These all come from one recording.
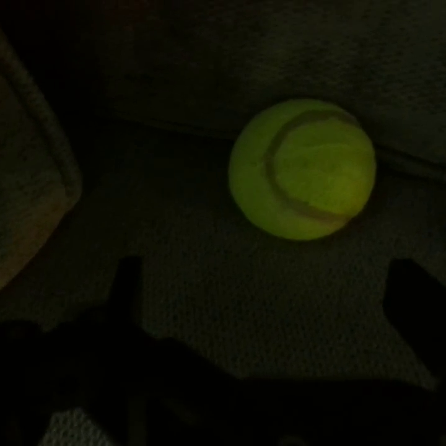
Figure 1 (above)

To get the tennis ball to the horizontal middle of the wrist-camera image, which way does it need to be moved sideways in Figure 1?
Left.
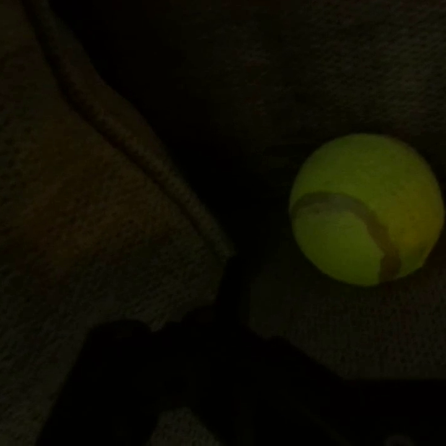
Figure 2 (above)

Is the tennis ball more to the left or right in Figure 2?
Right.
